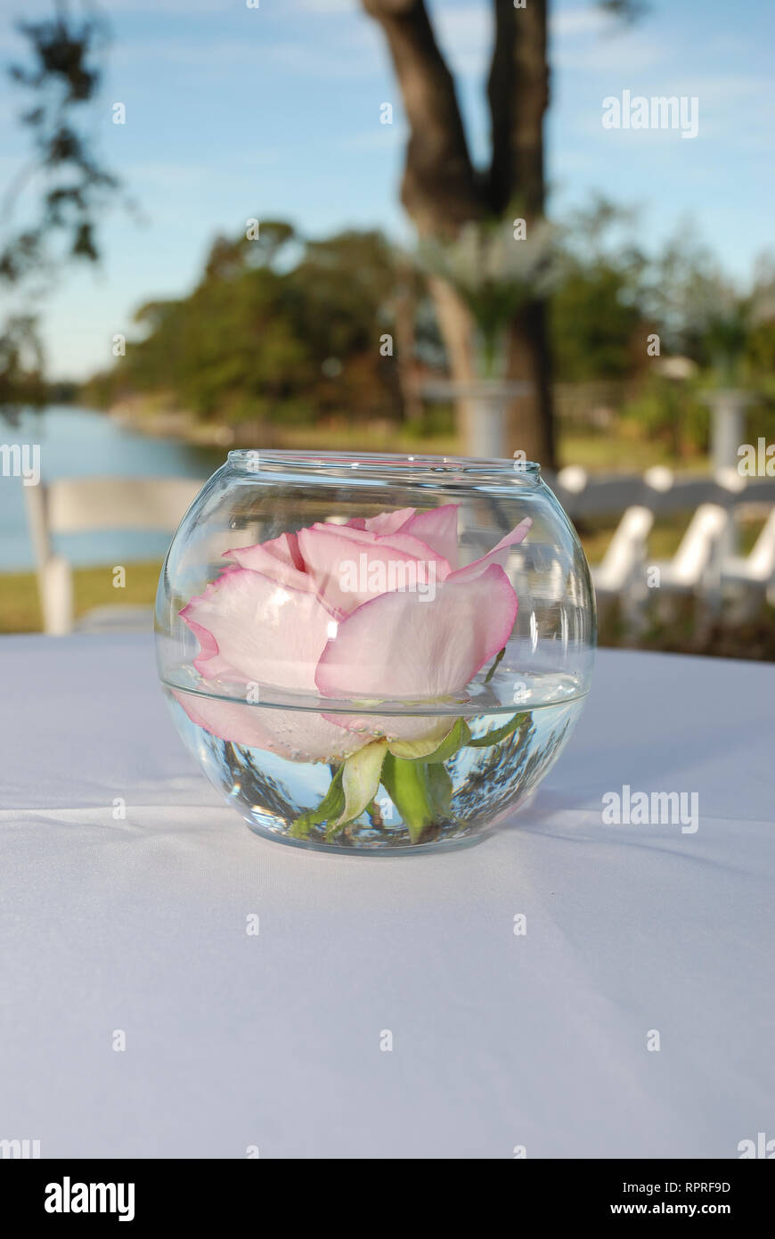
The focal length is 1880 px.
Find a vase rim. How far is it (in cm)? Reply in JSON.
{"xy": [379, 463], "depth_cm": 65.8}
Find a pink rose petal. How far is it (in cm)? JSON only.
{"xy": [420, 641], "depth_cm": 61.3}
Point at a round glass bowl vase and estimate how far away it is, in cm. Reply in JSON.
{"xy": [375, 644], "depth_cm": 61.3}
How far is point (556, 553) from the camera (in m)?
0.674
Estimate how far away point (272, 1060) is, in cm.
54.3
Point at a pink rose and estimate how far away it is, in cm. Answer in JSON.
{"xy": [348, 631], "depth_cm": 61.2}
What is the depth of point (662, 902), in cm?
64.9
